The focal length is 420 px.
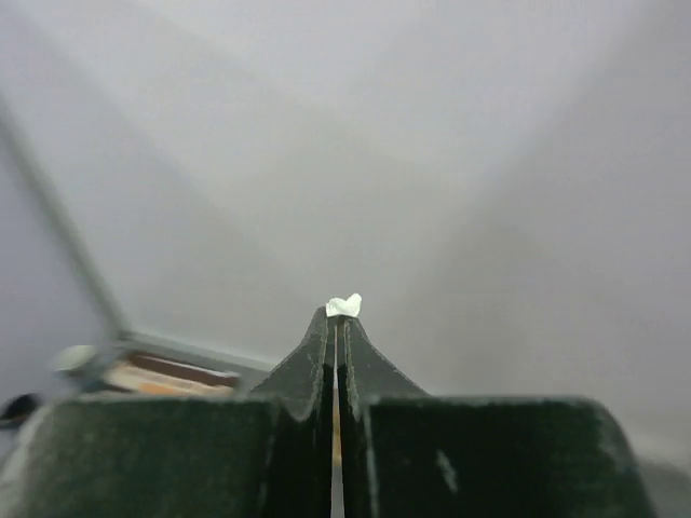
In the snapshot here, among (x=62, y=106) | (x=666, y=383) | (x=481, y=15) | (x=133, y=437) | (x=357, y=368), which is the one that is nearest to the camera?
(x=133, y=437)

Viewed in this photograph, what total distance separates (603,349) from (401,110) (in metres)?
0.429

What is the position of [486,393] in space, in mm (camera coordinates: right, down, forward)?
(243, 227, 716)

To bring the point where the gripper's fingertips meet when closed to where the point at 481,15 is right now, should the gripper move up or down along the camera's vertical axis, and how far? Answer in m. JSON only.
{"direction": "up", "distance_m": 0.270}

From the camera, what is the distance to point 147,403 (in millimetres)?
34

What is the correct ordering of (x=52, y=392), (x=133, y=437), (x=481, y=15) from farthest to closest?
(x=52, y=392)
(x=481, y=15)
(x=133, y=437)

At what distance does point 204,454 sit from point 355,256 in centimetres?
63.1

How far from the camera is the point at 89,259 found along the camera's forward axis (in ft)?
3.156

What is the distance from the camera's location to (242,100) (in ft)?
1.920

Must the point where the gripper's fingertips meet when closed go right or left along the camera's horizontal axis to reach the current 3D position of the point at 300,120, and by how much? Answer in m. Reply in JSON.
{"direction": "left", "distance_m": 0.056}

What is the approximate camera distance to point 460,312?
643 millimetres

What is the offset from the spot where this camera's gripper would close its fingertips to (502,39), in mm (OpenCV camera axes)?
(166, -248, 281)

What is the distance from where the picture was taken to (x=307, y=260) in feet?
2.313

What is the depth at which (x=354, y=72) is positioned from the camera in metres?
0.506

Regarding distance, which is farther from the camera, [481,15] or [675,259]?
[675,259]

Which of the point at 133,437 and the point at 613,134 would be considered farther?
the point at 613,134

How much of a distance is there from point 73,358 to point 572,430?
39.76 inches

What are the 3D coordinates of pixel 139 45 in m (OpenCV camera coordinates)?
(-0.292, -0.307, 0.599)

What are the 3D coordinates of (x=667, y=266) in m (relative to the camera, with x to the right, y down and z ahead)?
(0.381, 0.007, 0.490)

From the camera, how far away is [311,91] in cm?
53.9

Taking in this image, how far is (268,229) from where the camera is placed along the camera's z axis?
0.700 meters

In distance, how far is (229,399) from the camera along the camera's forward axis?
35 millimetres

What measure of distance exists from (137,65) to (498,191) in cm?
54.5

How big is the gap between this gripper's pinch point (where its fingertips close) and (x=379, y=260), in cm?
50.3

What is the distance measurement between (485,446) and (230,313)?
2.878ft

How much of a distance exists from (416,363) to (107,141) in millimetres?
664

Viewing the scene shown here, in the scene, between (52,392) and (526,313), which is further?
(52,392)
